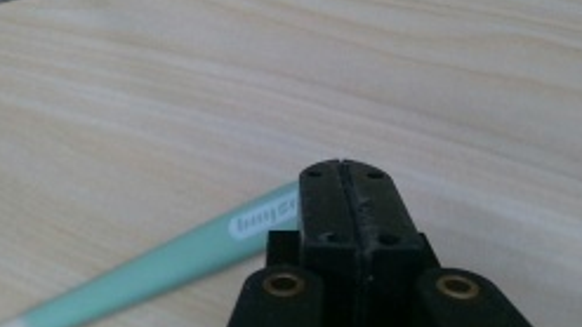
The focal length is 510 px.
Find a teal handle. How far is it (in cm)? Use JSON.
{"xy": [225, 238], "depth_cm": 15.1}
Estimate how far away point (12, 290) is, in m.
0.155
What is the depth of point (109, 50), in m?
0.186
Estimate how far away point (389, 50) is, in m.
0.176
